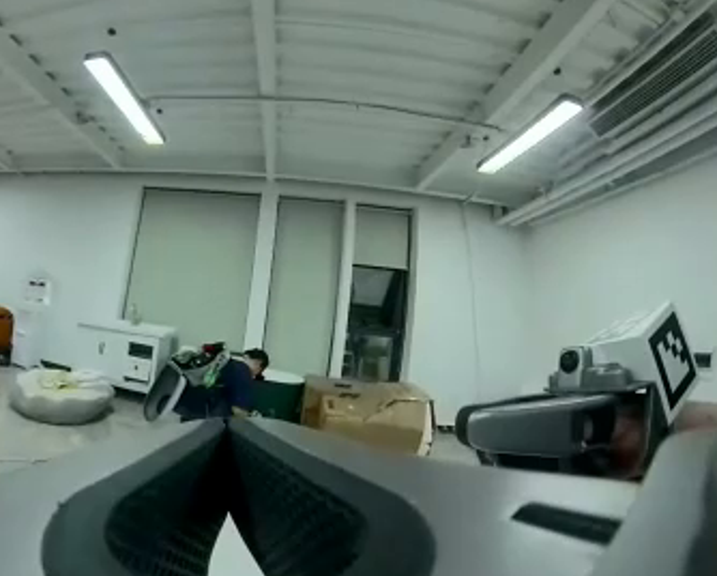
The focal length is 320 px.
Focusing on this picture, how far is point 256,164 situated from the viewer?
335.9cm

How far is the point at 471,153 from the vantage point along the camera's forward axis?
3264mm

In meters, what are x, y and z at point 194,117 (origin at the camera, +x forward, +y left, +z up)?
(2.455, 1.399, 1.601)

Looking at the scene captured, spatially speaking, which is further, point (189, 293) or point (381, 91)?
point (189, 293)

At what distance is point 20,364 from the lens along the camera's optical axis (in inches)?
90.90

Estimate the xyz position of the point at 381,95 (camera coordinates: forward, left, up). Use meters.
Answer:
(2.400, -0.263, 1.476)

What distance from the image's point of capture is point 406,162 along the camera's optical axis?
355.6 cm

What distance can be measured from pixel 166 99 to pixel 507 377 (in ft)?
15.079

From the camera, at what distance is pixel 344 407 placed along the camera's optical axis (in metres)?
2.655

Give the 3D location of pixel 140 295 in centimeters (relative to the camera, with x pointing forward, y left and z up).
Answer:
(312.2, 244.7, -12.6)

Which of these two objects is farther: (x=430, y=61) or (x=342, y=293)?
(x=342, y=293)

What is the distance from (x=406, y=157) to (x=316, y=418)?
274.6cm

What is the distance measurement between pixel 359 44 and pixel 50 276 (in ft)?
13.311

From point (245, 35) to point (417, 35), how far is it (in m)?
1.082

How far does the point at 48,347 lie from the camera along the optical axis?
2591mm

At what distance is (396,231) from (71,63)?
3.781 metres

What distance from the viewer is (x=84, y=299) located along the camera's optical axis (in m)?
2.805

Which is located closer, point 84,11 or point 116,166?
point 84,11

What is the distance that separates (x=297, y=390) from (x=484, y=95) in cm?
293.7

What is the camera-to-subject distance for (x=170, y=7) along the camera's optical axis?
4.199 feet

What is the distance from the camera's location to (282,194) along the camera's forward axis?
11.958 ft
